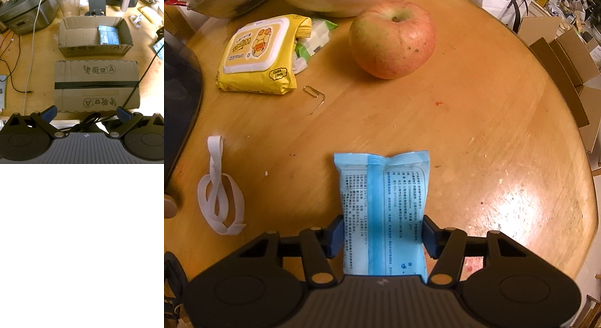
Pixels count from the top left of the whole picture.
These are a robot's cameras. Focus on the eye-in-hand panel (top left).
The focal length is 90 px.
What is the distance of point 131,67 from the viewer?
22.1 cm

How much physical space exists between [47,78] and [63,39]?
146mm

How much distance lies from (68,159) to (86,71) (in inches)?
7.92

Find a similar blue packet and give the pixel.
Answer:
[109, 35]

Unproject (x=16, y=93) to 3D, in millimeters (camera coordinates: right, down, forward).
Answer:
(-269, 44, 317)

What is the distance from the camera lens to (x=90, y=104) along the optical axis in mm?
216

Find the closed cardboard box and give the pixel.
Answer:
(96,86)

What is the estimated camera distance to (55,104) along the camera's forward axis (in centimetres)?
21.7

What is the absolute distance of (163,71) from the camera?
29.8 cm

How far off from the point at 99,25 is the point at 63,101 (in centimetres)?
30.1

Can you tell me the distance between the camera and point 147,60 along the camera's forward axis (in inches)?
12.15

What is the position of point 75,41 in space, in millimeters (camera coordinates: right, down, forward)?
(-24, -150, 326)

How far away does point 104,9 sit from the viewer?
0.893ft

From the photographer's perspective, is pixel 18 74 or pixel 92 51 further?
pixel 18 74

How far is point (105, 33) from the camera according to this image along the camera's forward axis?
30.5cm

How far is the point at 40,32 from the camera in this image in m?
0.346

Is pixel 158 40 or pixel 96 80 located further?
pixel 158 40

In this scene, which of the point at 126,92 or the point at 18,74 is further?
the point at 18,74

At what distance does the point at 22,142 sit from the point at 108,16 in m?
0.372
